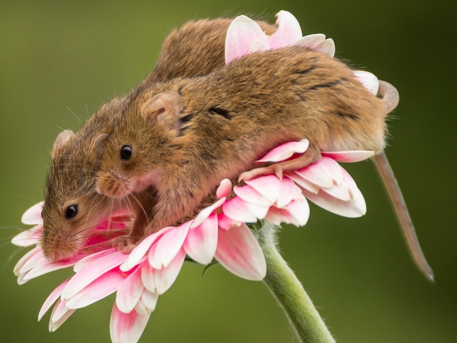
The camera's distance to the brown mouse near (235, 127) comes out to 16.7 cm.
